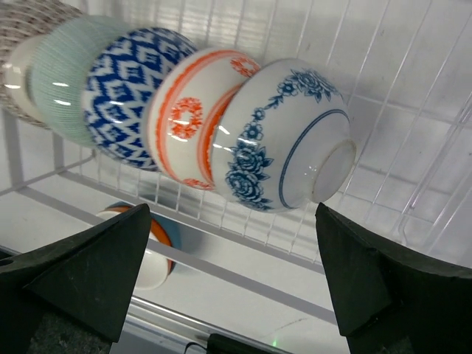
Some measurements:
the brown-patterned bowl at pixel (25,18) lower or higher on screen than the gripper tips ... higher
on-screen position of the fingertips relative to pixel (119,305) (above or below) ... above
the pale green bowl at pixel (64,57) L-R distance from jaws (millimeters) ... left 119
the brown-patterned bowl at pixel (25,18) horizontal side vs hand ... left
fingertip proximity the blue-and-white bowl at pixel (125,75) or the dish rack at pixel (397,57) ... blue-and-white bowl
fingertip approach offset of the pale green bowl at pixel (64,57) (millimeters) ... 108
